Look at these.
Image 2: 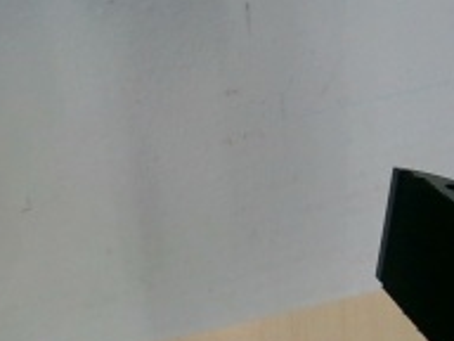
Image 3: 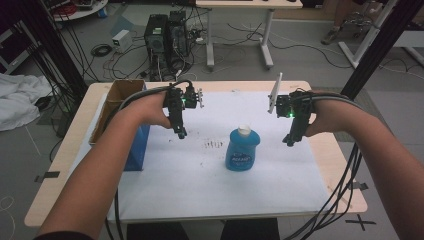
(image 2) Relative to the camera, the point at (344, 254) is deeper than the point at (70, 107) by 7.0 cm.
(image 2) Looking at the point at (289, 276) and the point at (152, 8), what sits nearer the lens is the point at (152, 8).
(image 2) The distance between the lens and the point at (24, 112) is 25.3 cm.
